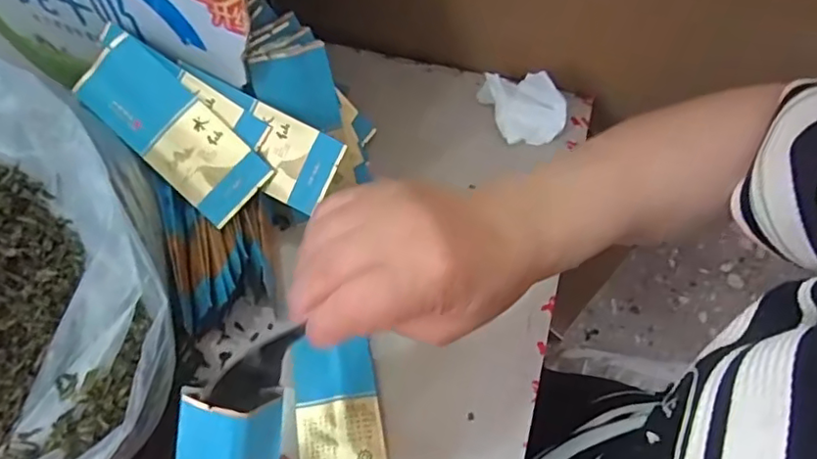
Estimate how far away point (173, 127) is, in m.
0.40
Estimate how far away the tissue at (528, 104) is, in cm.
51.1
